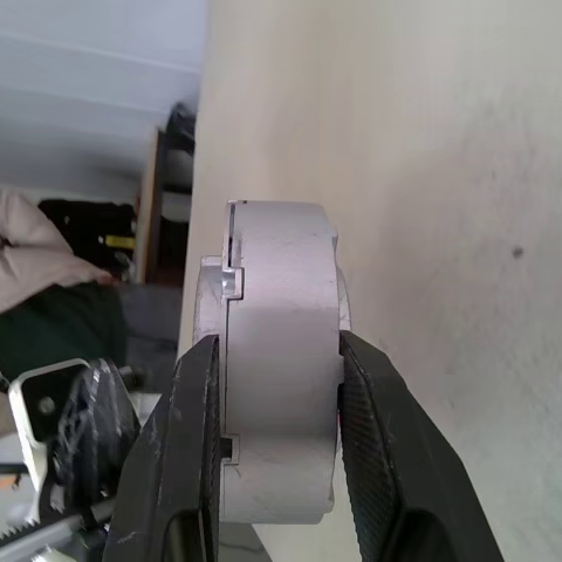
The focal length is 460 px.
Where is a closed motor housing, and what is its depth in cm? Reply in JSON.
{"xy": [276, 363], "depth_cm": 9.2}
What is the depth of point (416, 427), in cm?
7.0
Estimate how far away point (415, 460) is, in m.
0.066
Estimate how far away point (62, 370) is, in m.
0.256
